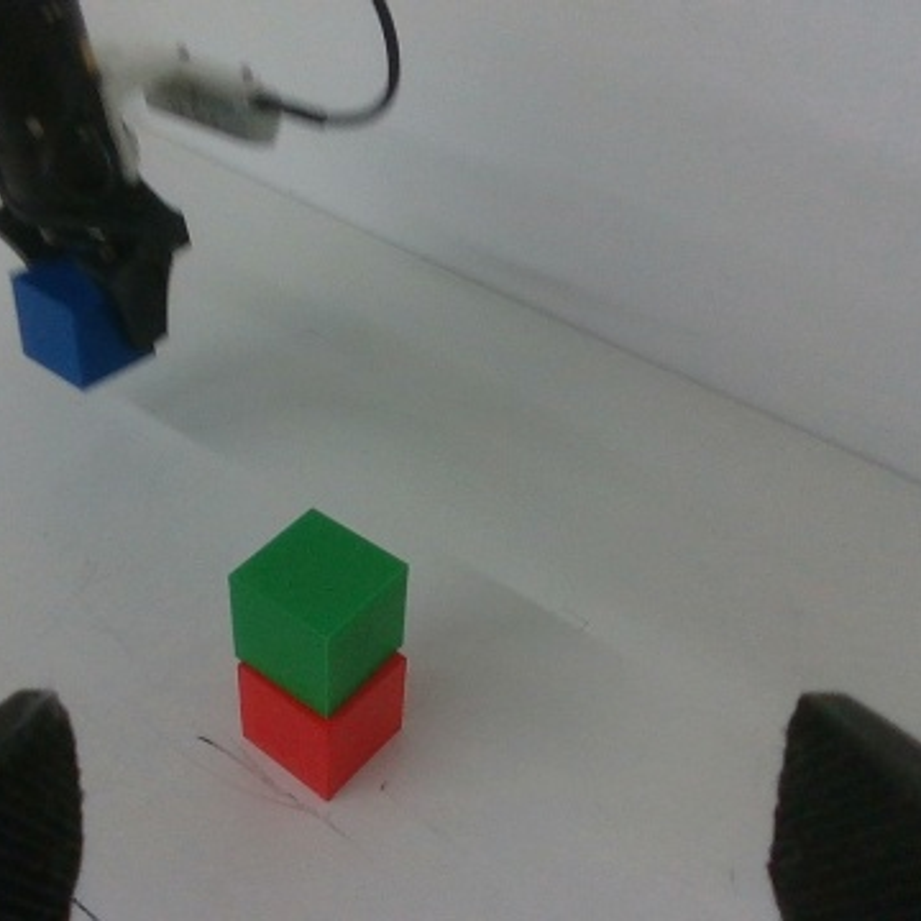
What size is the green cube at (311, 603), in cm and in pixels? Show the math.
Physical size ≈ 7.1 cm
Edge pixels: (249, 558), (388, 658)
Size in the image = sqrt((388 - 249)^2 + (658 - 558)^2) = 171 px
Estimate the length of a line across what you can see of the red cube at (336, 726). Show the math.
Physical size ≈ 6.8 cm
Edge pixels: (244, 733), (400, 722)
Size in the image = sqrt((400 - 244)^2 + (733 - 722)^2) = 156 px
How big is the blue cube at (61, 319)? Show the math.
Physical size ≈ 6.6 cm
Edge pixels: (25, 270), (104, 377)
Size in the image = sqrt((104 - 25)^2 + (377 - 270)^2) = 133 px
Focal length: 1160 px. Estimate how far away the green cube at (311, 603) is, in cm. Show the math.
Depth = focal length * physical size / size in the image = 1160 * 7.1 / 171 = 48.2 cm
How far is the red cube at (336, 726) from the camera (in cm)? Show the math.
Depth = focal length * physical size / size in the image = 1160 * 6.8 / 156 = 50.6 cm
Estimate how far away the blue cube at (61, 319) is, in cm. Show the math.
Depth = focal length * physical size / size in the image = 1160 * 6.6 / 133 = 57.6 cm
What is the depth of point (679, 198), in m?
0.65
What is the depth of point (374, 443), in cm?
65.7
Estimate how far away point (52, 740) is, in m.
0.10
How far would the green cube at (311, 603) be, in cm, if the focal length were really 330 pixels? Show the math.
Depth = focal length * physical size / size in the image = 330 * 7.1 / 171 = 13.7 cm
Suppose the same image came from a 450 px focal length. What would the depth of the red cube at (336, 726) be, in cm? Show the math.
Depth = focal length * physical size / size in the image = 450 * 6.8 / 156 = 19.6 cm
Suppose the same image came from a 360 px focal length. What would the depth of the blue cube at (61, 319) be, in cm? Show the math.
Depth = focal length * physical size / size in the image = 360 * 6.6 / 133 = 17.9 cm
